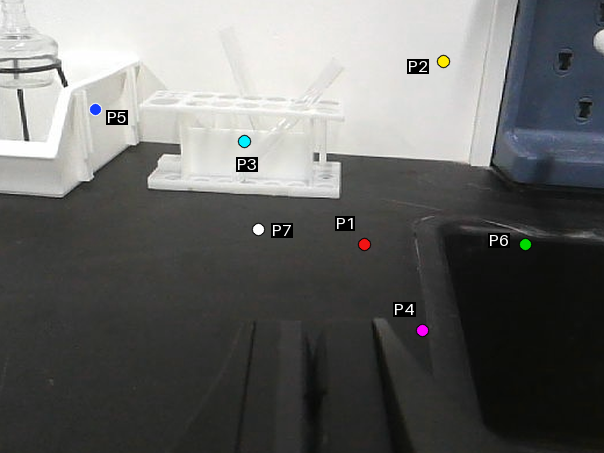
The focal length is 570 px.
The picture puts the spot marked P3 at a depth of sixty-five centimetres.
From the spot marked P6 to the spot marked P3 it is thirty-two centimetres.
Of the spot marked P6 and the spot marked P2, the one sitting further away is the spot marked P2.
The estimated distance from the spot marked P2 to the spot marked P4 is forty-one centimetres.
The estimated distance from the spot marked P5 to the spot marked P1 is thirty-five centimetres.
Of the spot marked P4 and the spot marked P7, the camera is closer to the spot marked P4.
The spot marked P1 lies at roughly fifty-four centimetres from the camera.
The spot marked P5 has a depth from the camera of sixty-seven centimetres.
